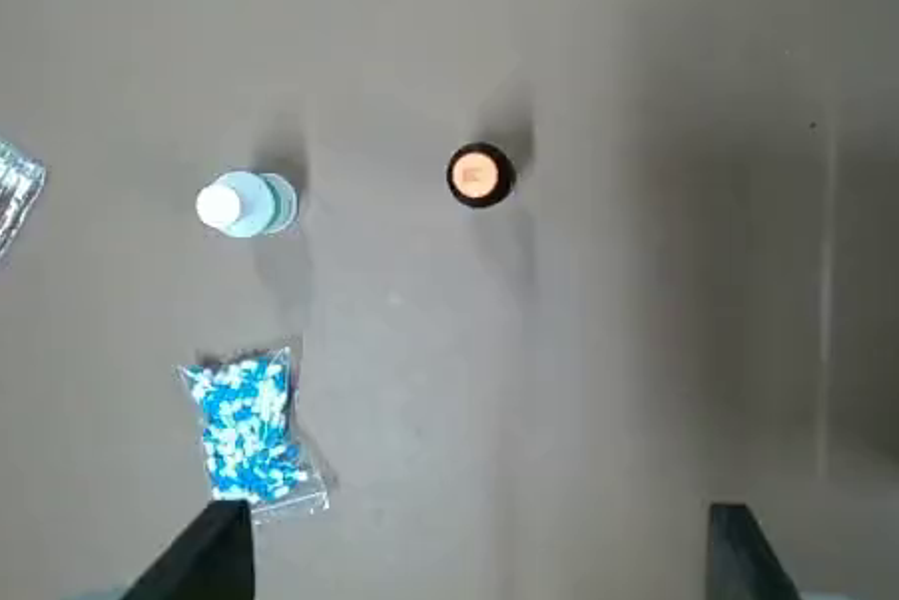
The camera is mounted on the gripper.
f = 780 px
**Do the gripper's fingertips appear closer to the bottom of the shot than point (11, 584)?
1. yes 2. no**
2

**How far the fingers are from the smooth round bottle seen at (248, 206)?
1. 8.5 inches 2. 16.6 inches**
2

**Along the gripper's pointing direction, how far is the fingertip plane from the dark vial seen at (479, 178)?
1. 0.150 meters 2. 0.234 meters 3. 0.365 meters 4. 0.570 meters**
3

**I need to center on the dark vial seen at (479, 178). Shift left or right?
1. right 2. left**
2

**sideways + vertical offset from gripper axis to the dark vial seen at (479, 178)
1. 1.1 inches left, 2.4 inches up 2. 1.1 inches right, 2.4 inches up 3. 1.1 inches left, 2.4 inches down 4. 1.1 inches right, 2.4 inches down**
1

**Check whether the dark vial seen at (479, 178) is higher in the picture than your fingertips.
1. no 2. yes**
2

